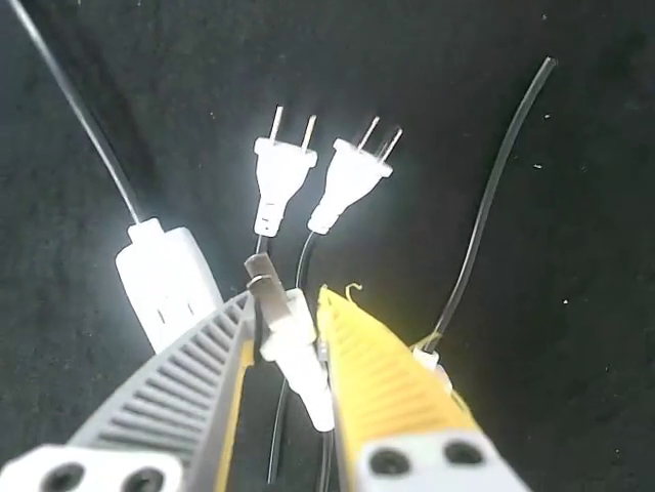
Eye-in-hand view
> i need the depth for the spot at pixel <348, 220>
About 19.4cm from the camera.
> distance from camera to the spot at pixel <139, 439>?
I'd estimate 7.9cm.
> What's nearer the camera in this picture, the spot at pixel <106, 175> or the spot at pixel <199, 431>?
The spot at pixel <199, 431> is closer.
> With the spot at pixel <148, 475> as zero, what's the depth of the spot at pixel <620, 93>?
Roughly 11.6cm farther from the camera.
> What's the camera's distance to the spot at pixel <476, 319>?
The spot at pixel <476, 319> sits about 20.7cm away.
